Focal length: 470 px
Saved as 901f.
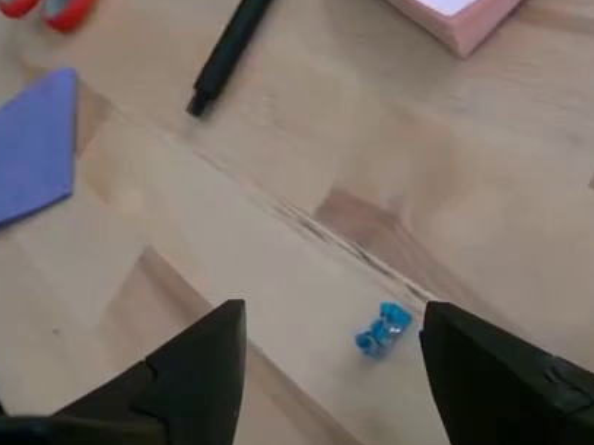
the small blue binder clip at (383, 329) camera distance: 128 mm
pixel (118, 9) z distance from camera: 248 mm
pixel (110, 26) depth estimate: 247 mm
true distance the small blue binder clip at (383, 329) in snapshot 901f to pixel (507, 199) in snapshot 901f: 49 mm
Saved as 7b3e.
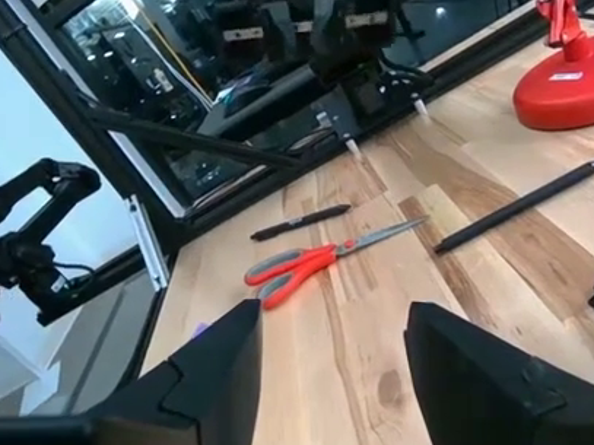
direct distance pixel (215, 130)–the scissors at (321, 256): 615 mm
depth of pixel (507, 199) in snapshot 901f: 129 mm
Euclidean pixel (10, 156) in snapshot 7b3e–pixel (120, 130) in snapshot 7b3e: 2070 mm
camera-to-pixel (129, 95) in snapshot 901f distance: 222 mm
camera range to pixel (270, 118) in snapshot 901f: 177 mm
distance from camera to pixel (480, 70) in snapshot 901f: 144 mm
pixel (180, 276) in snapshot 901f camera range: 175 mm
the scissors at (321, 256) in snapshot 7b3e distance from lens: 469 mm
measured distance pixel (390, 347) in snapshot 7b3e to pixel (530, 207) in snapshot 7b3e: 160 mm
